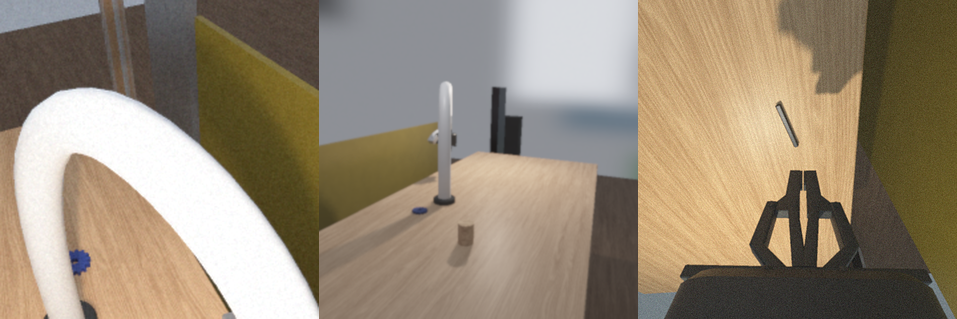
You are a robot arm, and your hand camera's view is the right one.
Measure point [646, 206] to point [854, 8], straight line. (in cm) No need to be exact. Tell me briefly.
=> The segment joining point [646, 206] and point [854, 8] has a length of 44 centimeters.
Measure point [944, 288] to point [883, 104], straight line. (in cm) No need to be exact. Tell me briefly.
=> The segment joining point [944, 288] and point [883, 104] has a length of 73 centimeters.
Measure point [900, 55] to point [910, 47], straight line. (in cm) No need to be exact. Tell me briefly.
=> The segment joining point [900, 55] and point [910, 47] has a length of 6 centimeters.
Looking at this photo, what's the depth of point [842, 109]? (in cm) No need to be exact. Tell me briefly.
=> Point [842, 109] appears at a camera distance of 21 centimeters.
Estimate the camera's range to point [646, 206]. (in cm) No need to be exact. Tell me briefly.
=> Point [646, 206] lies at roughly 32 centimeters from the camera.
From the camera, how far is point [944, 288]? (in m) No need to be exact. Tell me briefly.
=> In camera coordinates, point [944, 288] has a depth of 0.54 meters.
